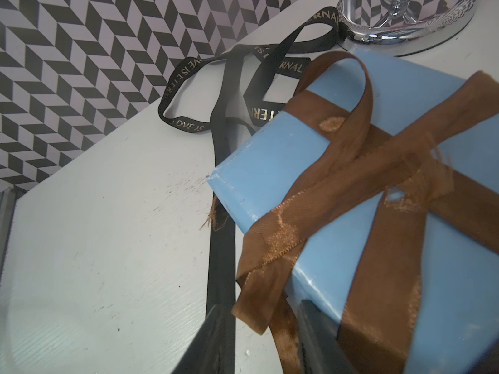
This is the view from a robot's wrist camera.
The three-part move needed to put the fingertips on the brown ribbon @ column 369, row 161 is 5.5 cm to the right, 5.5 cm up and 3.7 cm forward.
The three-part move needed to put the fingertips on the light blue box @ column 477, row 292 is 7.7 cm to the right, 2.6 cm up and 1.0 cm back.
